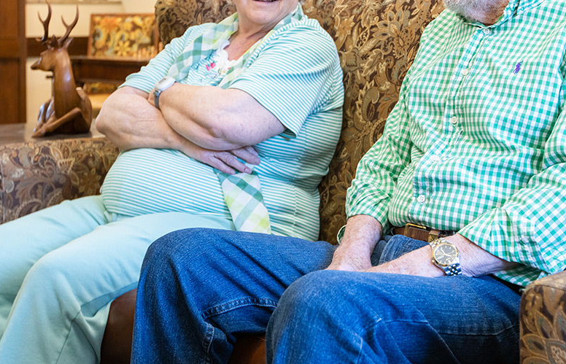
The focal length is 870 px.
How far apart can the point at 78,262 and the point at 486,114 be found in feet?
2.64

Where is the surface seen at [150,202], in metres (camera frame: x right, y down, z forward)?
(-0.28, 0.04, 1.92)

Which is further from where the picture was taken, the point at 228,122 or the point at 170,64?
the point at 170,64

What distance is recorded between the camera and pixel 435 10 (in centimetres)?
188

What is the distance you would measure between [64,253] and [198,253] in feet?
1.24

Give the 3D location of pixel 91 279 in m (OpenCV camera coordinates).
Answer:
(-0.36, 0.18, 1.69)

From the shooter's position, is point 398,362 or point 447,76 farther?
point 447,76

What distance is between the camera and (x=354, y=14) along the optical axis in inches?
82.6

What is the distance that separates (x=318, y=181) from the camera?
207 centimetres

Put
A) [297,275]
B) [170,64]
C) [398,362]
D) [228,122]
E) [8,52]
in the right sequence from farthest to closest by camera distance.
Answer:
[8,52] → [170,64] → [228,122] → [297,275] → [398,362]

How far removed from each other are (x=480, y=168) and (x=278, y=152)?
1.98ft

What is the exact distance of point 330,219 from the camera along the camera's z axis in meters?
2.06

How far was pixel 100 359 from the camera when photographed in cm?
176

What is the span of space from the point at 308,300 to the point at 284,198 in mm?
794

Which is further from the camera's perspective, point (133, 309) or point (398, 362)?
point (133, 309)

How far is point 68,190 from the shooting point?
7.52 ft

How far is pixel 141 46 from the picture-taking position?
6231 mm

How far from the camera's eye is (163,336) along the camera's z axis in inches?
55.6

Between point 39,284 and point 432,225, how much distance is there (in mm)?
730

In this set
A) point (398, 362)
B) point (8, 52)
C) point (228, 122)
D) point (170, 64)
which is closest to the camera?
point (398, 362)

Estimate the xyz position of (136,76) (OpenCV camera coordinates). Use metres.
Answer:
(-0.37, -0.26, 2.20)

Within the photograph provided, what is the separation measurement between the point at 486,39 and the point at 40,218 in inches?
41.5

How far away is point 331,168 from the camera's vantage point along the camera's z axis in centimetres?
208
